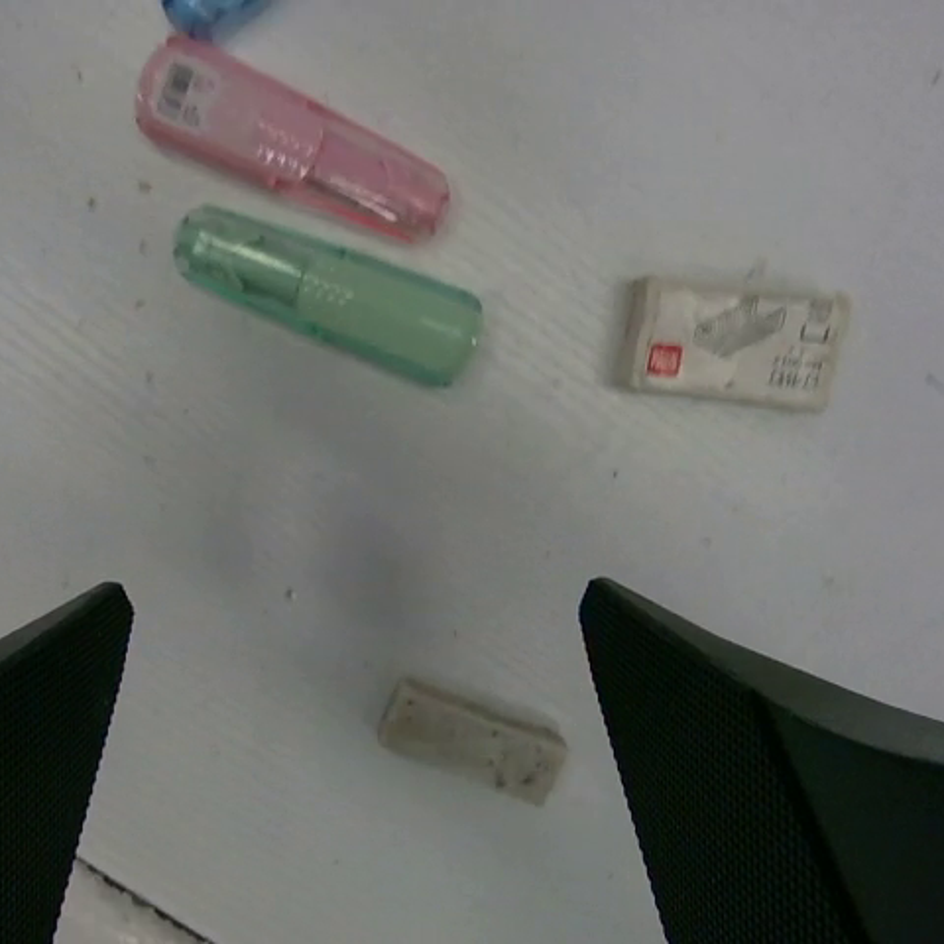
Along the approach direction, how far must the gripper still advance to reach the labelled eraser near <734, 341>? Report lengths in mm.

~75 millimeters

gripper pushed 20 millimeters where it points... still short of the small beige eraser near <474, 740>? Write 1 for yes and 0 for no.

0

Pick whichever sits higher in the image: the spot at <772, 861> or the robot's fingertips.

the robot's fingertips

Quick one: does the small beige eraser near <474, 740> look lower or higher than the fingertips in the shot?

lower

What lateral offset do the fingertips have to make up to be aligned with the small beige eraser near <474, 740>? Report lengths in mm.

35 millimeters to the right

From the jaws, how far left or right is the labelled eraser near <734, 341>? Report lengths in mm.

98 millimeters to the right

